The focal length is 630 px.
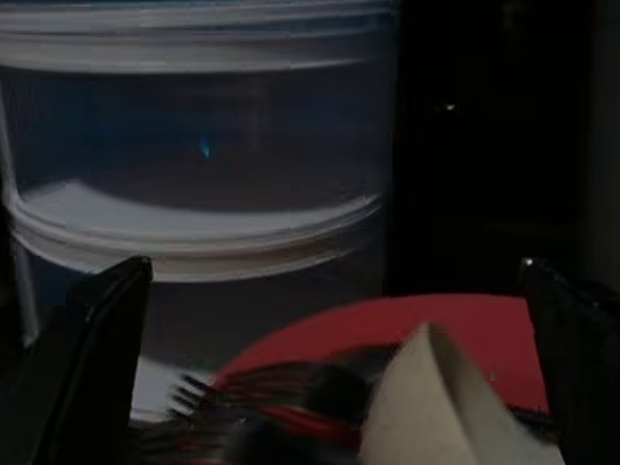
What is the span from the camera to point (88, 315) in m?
0.080

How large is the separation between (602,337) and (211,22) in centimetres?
22.9

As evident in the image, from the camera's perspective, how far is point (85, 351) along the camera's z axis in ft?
0.246

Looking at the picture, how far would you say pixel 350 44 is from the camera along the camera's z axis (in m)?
0.296

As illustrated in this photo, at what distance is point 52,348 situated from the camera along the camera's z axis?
7.4 cm

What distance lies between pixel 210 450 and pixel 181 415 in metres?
0.024

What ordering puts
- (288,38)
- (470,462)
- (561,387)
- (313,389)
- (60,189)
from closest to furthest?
1. (561,387)
2. (470,462)
3. (313,389)
4. (288,38)
5. (60,189)

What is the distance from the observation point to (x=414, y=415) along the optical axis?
0.435ft

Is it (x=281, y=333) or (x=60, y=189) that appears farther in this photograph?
(x=60, y=189)

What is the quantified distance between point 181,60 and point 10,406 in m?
0.226

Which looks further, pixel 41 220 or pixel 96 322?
pixel 41 220

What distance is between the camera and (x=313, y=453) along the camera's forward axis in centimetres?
20.5

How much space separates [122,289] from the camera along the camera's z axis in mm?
89

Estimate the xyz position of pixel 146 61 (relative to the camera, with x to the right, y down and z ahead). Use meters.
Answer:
(-0.073, -0.076, 0.271)

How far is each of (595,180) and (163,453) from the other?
220mm

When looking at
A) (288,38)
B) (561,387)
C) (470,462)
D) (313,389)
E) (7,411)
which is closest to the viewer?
(7,411)

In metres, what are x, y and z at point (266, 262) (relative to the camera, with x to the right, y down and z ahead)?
(-0.021, 0.015, 0.302)

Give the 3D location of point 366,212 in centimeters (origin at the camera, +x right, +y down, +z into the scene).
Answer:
(3.0, -1.1, 33.7)

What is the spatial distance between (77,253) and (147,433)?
14.1 cm

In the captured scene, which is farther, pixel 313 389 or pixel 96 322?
pixel 313 389

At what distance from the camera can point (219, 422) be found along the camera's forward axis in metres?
0.213

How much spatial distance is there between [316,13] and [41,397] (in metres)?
0.246

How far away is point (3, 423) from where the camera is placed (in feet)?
0.214
